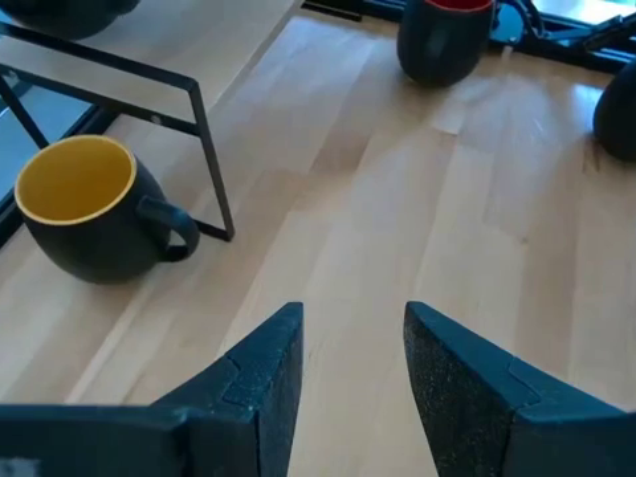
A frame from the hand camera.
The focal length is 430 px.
Test: the yellow-lined dark mug seen at (101, 217) width greater than 30 cm?
a. No
b. Yes
a
Distance of the yellow-lined dark mug seen at (101, 217) from the lens?
a. 62.3 cm
b. 262.1 cm
c. 30.4 cm
d. 127.7 cm
c
